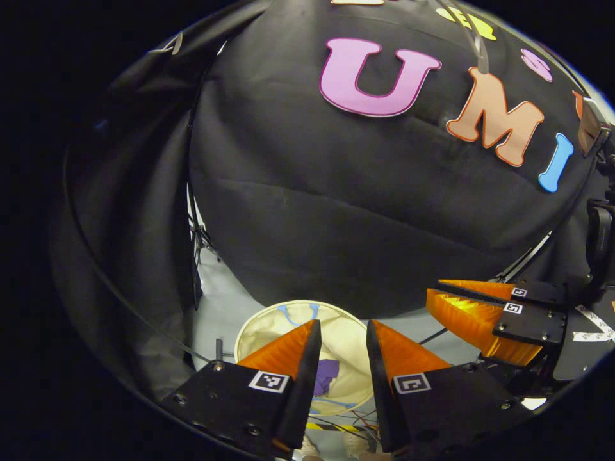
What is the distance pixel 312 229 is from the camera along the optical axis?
2.109 feet

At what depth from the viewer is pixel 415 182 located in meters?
0.493

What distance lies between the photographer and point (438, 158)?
43.5 centimetres

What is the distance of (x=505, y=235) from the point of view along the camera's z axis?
1.650 ft

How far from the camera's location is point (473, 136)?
1.157 ft

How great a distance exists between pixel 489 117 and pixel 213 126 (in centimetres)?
77.2

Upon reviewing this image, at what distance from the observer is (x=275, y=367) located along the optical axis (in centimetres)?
8.7

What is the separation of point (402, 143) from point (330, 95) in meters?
0.235

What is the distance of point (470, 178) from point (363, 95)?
405 mm

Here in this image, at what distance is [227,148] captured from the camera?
0.519 m

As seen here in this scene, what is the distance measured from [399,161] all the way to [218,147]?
0.513m

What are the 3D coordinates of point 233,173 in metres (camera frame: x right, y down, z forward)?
(-0.225, -0.189, 0.560)

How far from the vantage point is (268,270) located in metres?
0.790

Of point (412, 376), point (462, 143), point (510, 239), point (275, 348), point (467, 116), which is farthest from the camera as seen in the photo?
point (510, 239)

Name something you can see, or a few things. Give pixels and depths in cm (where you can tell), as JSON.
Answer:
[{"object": "pale grey floor", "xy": [213, 307], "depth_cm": 87.9}, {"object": "blue handle", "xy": [295, 314]}, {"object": "purple clothes", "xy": [326, 372]}, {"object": "black cloth wall", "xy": [348, 211], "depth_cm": 58.7}, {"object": "laundry hamper", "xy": [348, 333]}]

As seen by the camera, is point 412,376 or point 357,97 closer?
point 412,376

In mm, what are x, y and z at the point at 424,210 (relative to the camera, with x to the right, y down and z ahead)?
(347, -72, 538)

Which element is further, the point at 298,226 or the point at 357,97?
the point at 298,226
